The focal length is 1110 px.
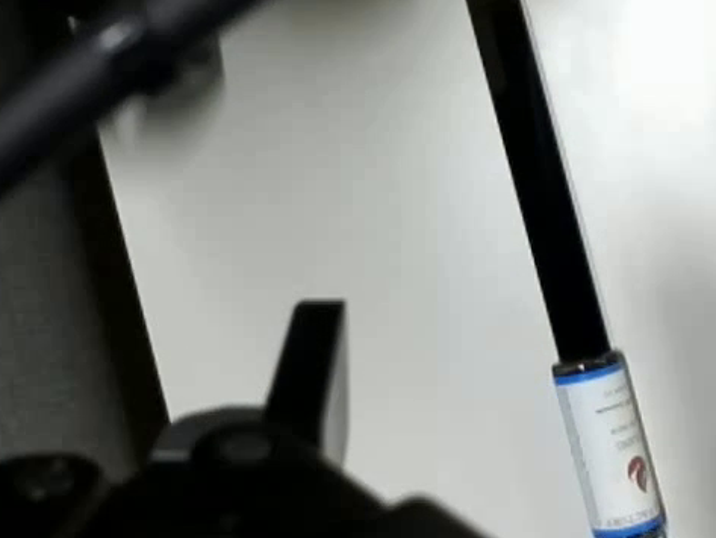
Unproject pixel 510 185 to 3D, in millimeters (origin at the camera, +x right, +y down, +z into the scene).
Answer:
(55, -30, 393)

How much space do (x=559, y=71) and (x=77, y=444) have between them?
233mm

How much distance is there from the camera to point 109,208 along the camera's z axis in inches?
18.17

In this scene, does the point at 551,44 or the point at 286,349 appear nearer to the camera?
the point at 286,349

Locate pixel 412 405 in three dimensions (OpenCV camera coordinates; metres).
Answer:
(0.021, 0.050, 0.413)

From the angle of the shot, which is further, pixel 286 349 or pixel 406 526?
pixel 286 349

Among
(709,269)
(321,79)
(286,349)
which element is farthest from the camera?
(321,79)

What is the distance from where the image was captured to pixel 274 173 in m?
0.42

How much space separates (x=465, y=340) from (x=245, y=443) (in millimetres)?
291

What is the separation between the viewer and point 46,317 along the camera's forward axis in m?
0.44

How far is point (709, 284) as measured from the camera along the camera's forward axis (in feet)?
1.22

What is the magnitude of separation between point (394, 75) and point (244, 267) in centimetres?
9.5

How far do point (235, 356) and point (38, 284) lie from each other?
0.268ft

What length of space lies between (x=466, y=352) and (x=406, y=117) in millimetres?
89

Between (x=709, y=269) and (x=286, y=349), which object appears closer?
(x=286, y=349)

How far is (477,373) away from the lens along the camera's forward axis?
0.40 m

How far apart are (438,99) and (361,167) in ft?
0.13

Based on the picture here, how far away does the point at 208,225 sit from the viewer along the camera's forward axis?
1.434 feet

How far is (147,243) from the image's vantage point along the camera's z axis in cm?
44.7

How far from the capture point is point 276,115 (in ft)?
1.39

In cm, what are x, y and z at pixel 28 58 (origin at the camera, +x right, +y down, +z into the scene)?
(-12.1, -7.8, 41.7)

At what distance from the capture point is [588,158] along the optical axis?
1.254 ft

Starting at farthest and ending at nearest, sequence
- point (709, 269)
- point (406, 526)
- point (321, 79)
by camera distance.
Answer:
point (321, 79)
point (709, 269)
point (406, 526)
